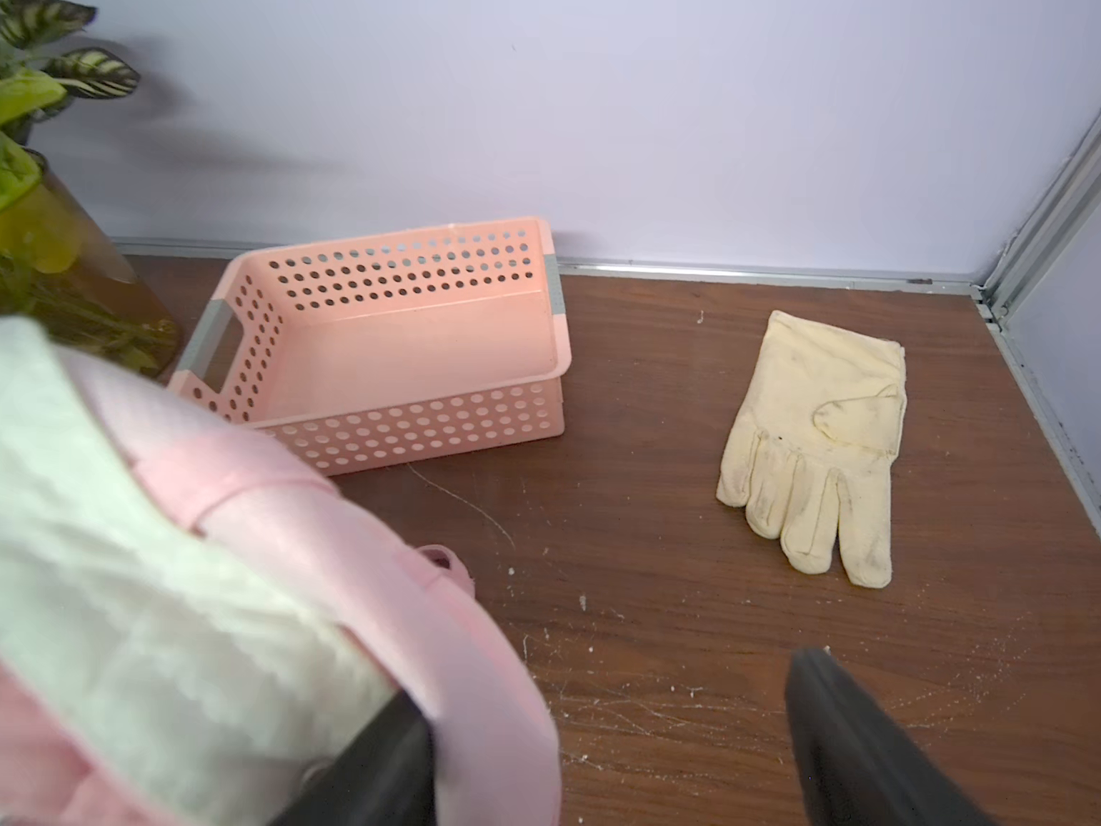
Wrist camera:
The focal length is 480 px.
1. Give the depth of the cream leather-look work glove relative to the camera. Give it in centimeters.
42.3
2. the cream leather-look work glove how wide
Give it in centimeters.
13.6
